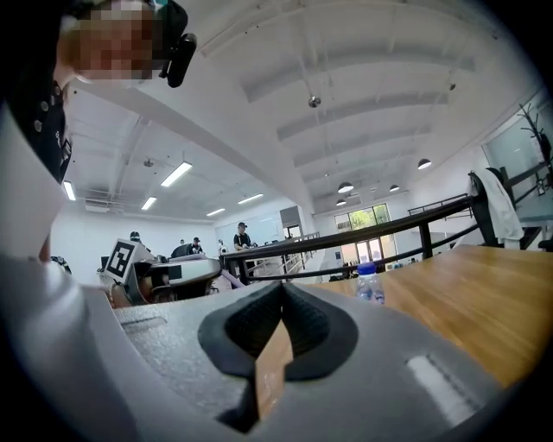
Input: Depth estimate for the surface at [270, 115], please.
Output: 2.60m
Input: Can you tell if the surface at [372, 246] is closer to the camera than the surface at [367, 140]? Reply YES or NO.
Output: NO
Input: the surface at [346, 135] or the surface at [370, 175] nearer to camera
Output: The surface at [346, 135]
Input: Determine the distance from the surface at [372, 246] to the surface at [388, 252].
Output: 1.01m
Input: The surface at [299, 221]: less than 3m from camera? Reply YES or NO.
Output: NO
